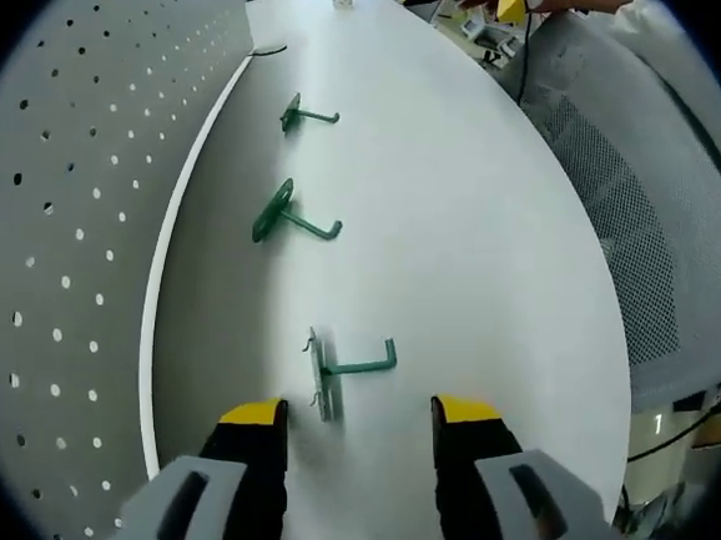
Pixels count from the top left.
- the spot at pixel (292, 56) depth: 281 millimetres
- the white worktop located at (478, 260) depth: 152 millimetres
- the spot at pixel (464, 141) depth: 197 millimetres
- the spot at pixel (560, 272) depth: 150 millimetres
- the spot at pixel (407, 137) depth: 195 millimetres
